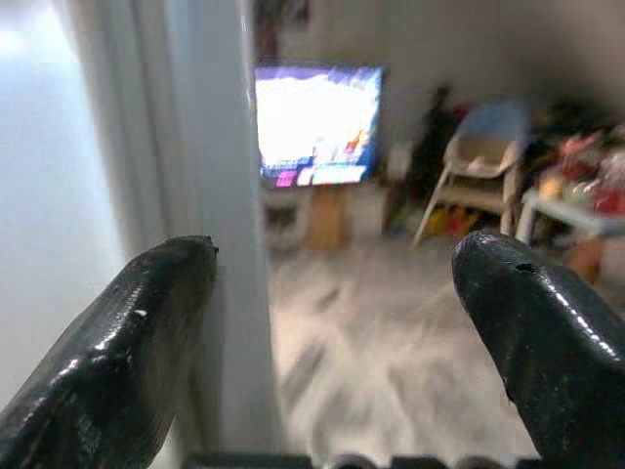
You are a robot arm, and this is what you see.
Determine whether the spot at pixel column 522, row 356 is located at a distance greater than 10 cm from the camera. no
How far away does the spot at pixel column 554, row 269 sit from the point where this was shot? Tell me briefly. 7.4 cm.
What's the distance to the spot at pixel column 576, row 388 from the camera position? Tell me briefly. Looks like 6.1 cm.
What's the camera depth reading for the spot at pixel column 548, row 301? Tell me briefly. Roughly 6.7 cm.
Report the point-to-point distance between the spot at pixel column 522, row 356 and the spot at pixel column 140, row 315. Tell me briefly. Approximately 6.9 cm.
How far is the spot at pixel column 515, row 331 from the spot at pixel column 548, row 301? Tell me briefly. Somewhere around 1.2 cm.
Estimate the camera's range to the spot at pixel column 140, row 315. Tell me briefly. Around 6.4 cm.
